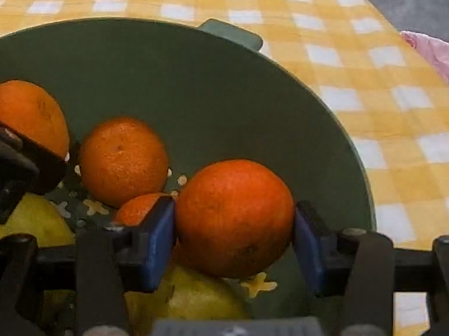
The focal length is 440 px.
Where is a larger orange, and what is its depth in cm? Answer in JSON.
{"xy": [234, 208], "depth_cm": 12.7}
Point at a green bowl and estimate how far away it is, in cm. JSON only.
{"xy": [211, 96], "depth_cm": 22.8}
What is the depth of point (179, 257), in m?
0.138
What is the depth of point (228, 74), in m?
0.220
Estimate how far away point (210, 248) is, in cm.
12.7
